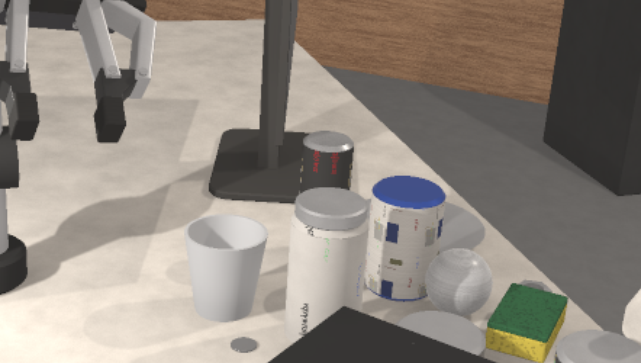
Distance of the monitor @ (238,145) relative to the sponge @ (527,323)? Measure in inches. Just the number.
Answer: 21.4
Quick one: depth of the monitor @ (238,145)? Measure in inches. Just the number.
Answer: 55.8
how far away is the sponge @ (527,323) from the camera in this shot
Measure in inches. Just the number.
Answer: 39.4
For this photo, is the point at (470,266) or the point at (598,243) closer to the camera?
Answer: point at (470,266)
